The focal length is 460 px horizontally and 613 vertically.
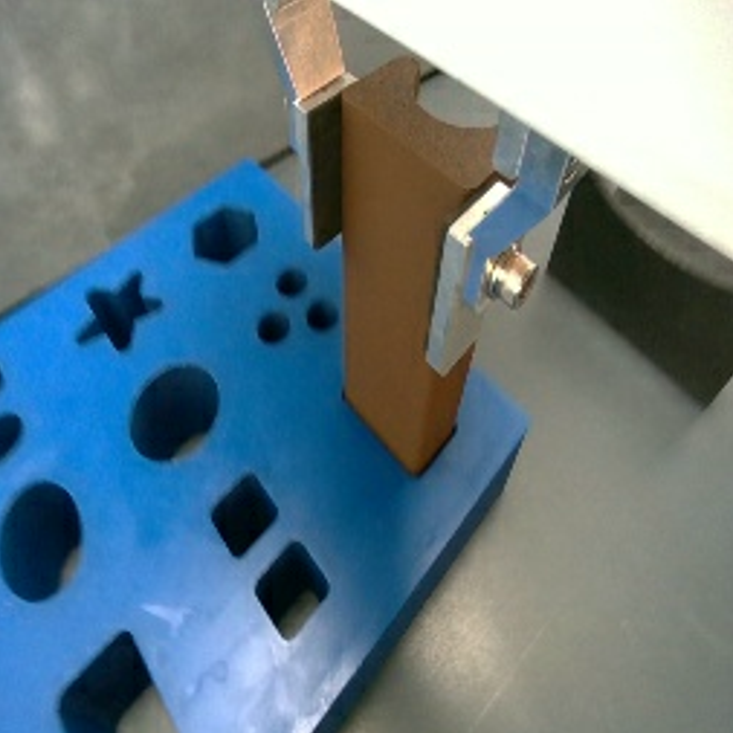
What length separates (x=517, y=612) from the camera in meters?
0.221

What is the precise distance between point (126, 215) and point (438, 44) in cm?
32.5

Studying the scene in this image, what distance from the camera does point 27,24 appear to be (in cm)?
30.6

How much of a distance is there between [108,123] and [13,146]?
62mm

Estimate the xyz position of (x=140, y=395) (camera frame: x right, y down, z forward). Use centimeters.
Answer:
(-11.2, 1.1, 22.1)

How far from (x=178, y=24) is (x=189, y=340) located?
229mm

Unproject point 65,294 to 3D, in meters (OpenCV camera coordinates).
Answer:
(-0.171, -0.031, 0.251)

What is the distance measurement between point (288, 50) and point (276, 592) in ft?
0.524

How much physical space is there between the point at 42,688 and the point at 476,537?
0.193 meters

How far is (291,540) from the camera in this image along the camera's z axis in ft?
0.608

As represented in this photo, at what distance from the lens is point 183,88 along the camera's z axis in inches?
13.94

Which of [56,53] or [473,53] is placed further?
[56,53]

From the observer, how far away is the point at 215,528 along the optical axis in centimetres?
19.6

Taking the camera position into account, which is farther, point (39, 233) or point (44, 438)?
point (39, 233)

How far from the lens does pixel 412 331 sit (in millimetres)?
159

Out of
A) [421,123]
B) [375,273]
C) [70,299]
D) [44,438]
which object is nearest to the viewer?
[421,123]

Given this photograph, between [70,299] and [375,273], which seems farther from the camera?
[70,299]

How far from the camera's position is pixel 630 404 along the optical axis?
0.915 ft

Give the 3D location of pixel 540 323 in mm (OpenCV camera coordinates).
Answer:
(118, -22, 310)

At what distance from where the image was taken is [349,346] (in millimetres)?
198

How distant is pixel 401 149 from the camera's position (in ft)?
0.419

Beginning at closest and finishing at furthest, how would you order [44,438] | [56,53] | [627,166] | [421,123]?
1. [627,166]
2. [421,123]
3. [44,438]
4. [56,53]

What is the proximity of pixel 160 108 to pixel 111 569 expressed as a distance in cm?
27.6
